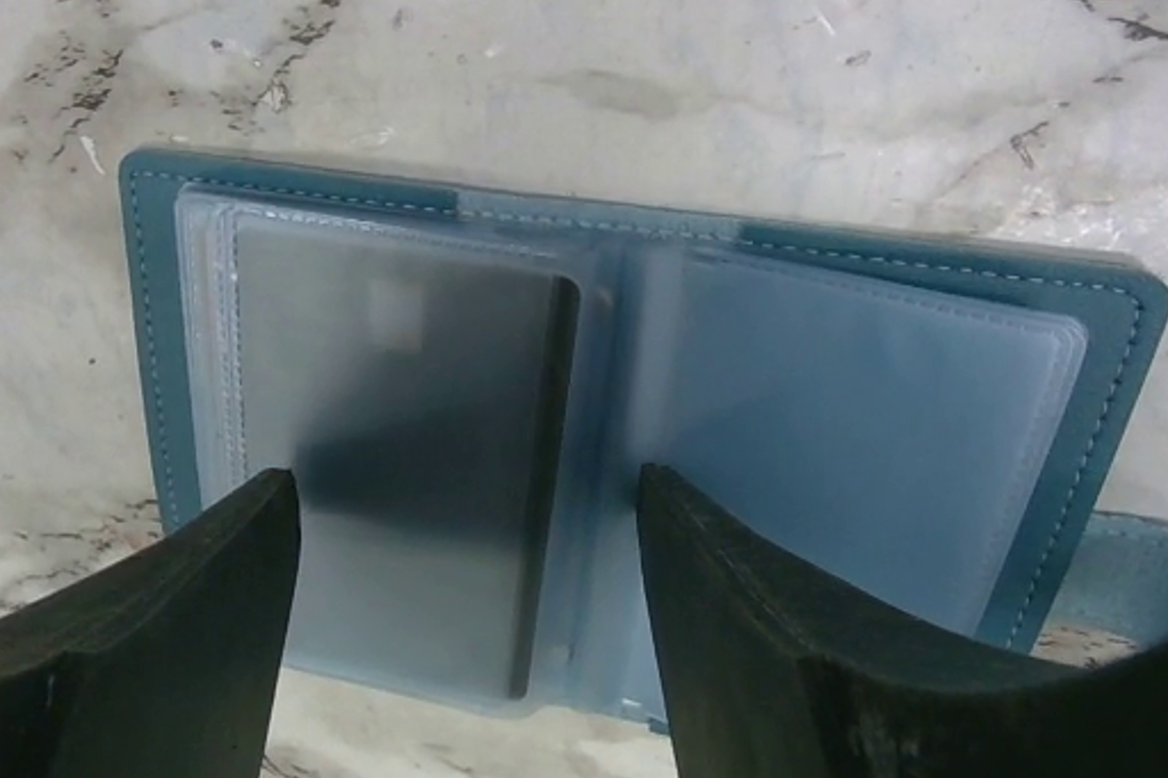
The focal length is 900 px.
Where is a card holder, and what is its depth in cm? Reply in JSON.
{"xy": [461, 361], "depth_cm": 14.5}
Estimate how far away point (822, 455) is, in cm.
14.0
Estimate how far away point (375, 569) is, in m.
0.167
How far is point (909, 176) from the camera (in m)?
0.125
